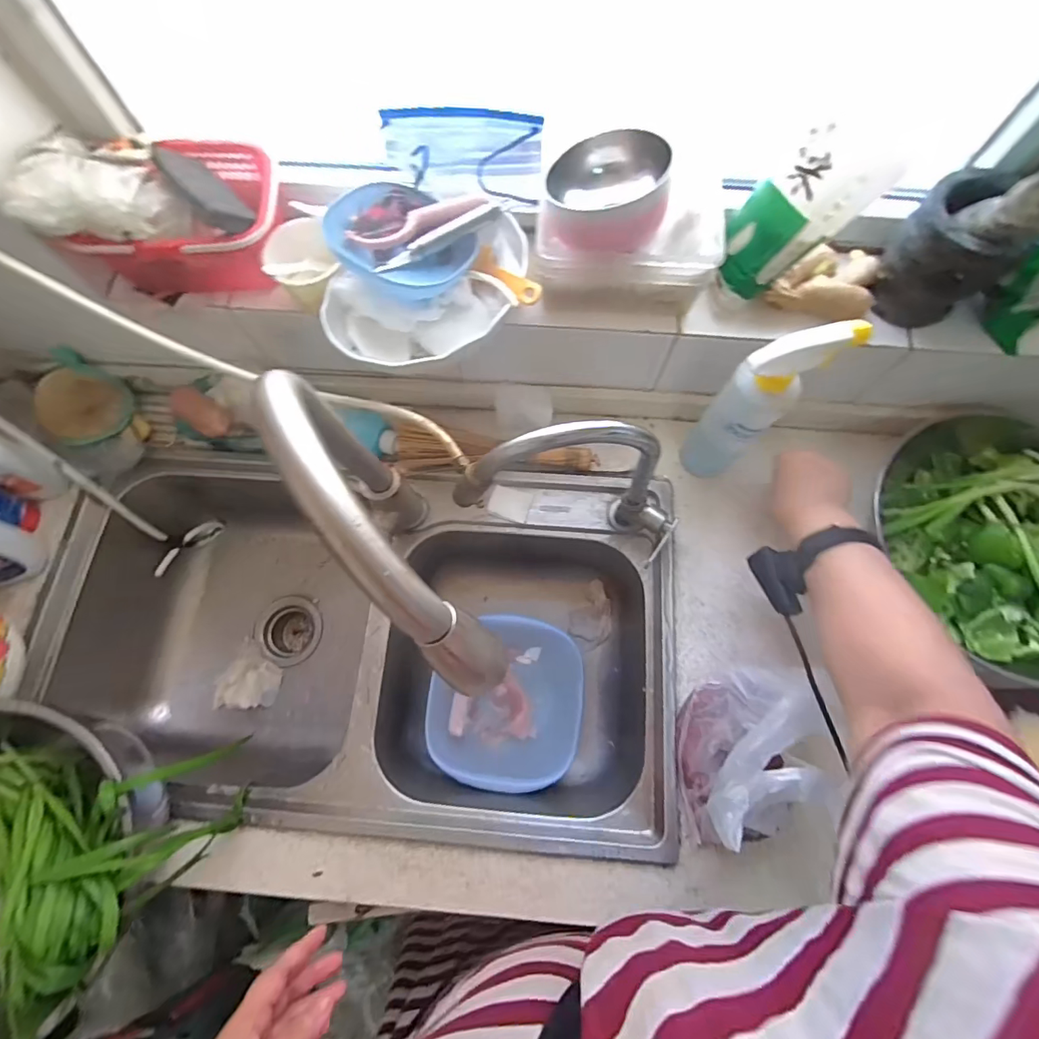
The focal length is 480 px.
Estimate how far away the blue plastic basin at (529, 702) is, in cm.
66.6
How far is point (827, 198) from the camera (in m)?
0.440
